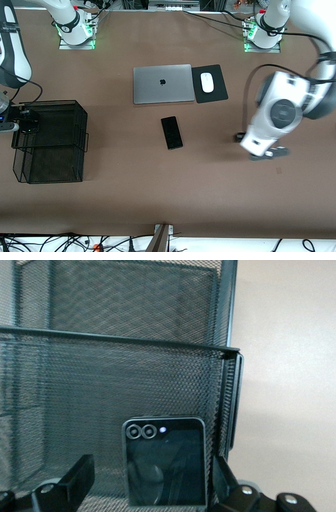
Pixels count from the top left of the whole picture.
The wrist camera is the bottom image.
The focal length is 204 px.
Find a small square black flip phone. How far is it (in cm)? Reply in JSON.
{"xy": [163, 464], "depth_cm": 17.6}
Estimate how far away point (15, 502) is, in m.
0.10
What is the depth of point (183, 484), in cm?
17.7
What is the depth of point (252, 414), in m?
0.32
